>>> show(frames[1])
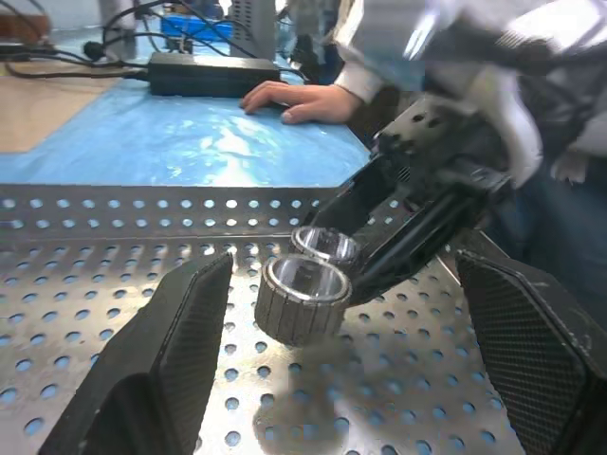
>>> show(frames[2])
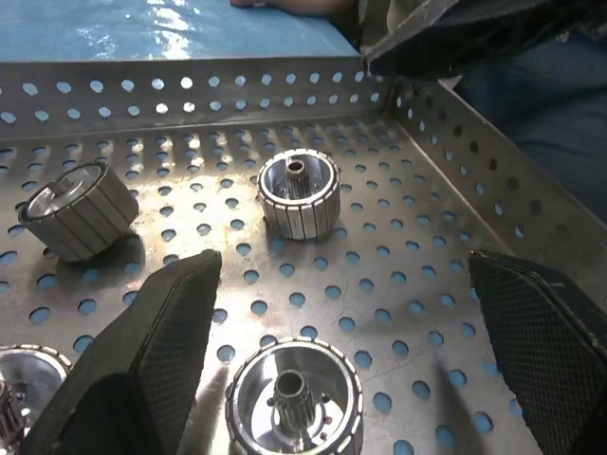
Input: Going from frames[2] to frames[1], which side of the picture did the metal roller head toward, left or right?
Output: right
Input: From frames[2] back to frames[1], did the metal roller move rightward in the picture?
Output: yes
